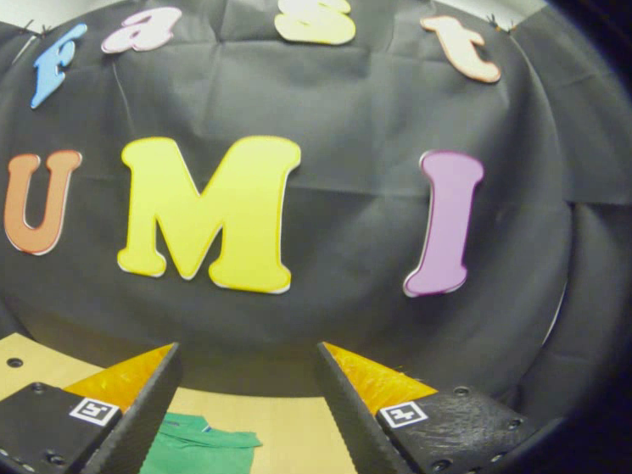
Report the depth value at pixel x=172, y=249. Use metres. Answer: Somewhere near 0.437 metres.
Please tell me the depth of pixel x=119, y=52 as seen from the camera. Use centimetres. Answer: I'd say 36.8 centimetres.
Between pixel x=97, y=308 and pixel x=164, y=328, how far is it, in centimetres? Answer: I'd say 16.5 centimetres.
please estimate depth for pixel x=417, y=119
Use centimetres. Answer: 49.3 centimetres from the camera.
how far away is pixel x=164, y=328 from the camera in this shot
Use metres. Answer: 0.444 metres or so.
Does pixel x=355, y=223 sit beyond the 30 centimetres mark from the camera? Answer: Yes.
